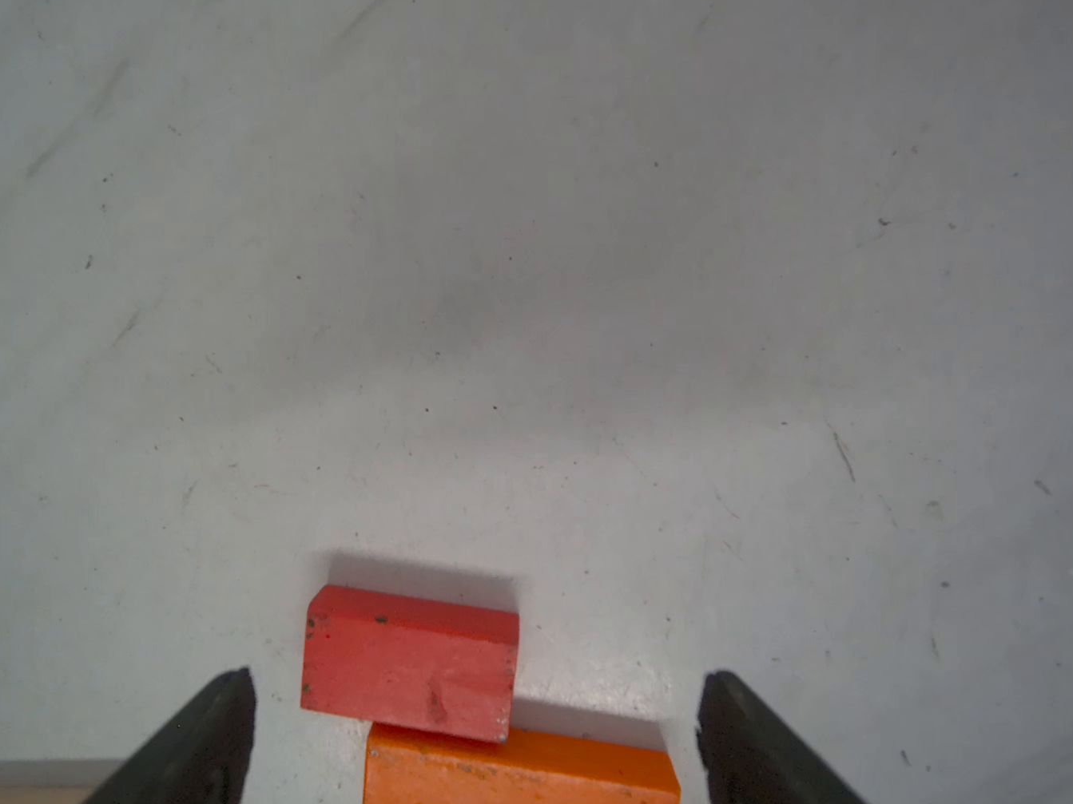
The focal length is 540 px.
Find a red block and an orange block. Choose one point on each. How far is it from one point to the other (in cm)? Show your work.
Red block: pixel (414, 663), depth ≈ 15.2 cm
Orange block: pixel (558, 802), depth ≈ 15.3 cm
Gap across the image ≈ 5.5 cm
Depth gap = 15.3 - 15.2 = 0.1 cm
Total distance = √(gap across the image² + depth gap²) = √(5.5² + 0.1²) = 5.5 cm
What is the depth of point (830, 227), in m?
0.15
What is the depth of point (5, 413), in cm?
16.9
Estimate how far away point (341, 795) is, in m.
0.17
